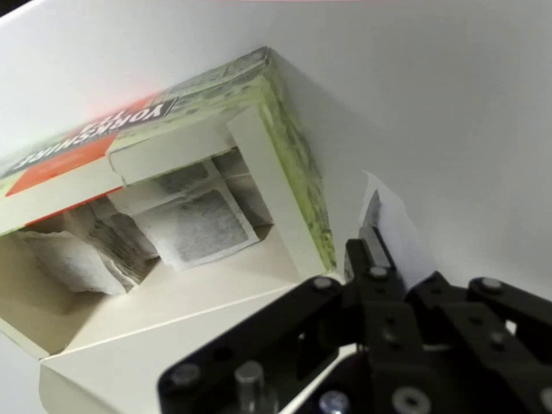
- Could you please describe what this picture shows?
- A black robotic gripper holds something thin and white beside an open Yorkshire Tea box with a few tea bags inside, on a pale surface.
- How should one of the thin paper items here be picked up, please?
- Gently, by the edge, without tearing it.
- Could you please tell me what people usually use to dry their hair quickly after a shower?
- A hair dryer.
- For this image, is the spot at (321,219) less than 28 inches away from the camera? Answer yes or no.
- yes
- How much distance separates the camera from the thin pale tea bag seen at (399,227)? A rough figure will do.
- 6 inches
